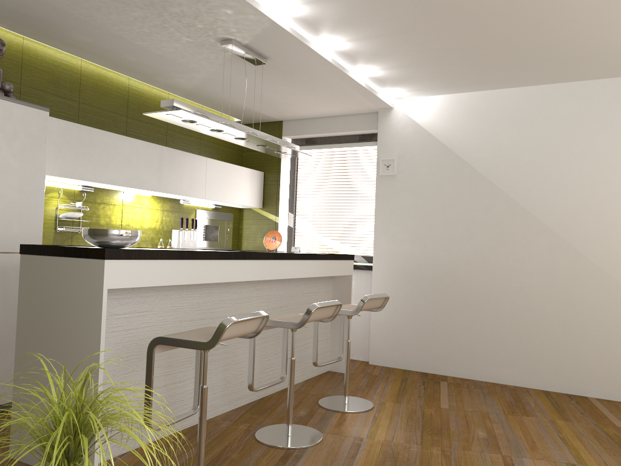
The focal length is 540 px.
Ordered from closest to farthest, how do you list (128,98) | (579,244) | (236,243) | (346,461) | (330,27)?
1. (346,461)
2. (330,27)
3. (579,244)
4. (128,98)
5. (236,243)

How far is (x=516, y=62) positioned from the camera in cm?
436

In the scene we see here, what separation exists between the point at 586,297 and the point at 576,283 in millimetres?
144

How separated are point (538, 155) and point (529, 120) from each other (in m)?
0.34

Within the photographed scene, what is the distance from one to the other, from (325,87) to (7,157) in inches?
106

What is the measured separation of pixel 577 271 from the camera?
4705 millimetres

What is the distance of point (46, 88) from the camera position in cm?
428

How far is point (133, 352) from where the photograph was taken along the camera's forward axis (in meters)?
3.02

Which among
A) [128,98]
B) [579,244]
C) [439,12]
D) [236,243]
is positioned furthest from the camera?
[236,243]

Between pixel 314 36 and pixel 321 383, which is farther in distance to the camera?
pixel 321 383

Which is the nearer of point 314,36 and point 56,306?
point 56,306

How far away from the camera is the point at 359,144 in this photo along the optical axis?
6065 millimetres

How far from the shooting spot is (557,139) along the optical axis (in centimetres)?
483

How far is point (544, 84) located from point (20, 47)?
14.4ft

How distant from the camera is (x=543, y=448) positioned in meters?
3.33

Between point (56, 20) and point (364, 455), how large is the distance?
3.48 m

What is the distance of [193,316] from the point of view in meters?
3.46

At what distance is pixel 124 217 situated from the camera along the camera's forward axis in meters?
5.00

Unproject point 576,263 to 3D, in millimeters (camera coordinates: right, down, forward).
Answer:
(2329, 263, 4711)

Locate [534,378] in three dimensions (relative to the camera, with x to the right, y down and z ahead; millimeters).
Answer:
(2012, 1304, 4829)

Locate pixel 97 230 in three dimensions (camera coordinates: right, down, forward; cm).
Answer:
(-114, -1, 288)

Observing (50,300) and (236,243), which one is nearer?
(50,300)

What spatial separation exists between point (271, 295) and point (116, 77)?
248 centimetres
